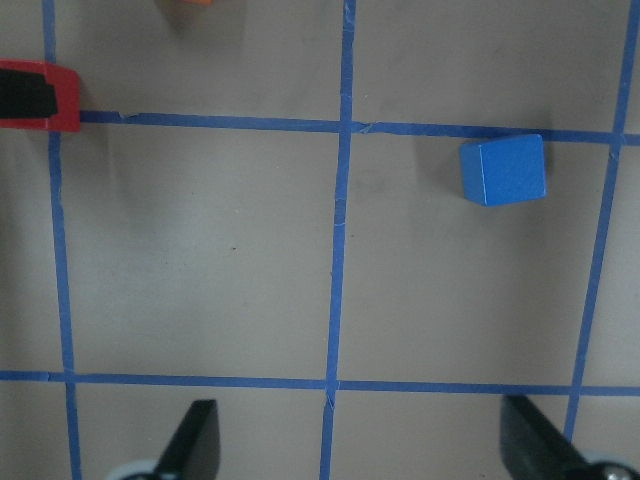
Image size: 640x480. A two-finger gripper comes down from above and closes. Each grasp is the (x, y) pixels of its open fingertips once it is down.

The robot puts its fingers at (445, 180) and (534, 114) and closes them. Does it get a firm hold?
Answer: Yes

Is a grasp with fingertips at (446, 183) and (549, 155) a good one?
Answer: Yes

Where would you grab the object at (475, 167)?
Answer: [[469, 131], [524, 205]]

